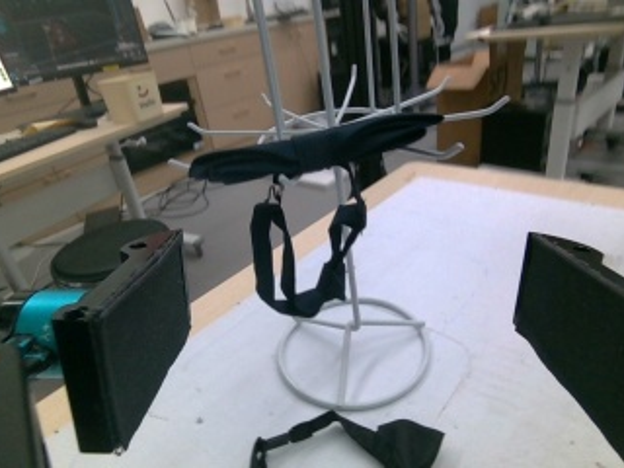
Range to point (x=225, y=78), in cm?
I'd estimate 275.4 centimetres.

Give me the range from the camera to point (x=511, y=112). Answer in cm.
It's roughly 199.5 centimetres from the lens.

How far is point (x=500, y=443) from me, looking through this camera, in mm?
The camera is 289 millimetres from point (x=500, y=443).

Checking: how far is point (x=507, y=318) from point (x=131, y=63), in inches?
My estimate is 71.1 inches.

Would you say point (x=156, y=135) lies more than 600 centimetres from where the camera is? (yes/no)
no

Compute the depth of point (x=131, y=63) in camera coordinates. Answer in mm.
About 1732 millimetres.

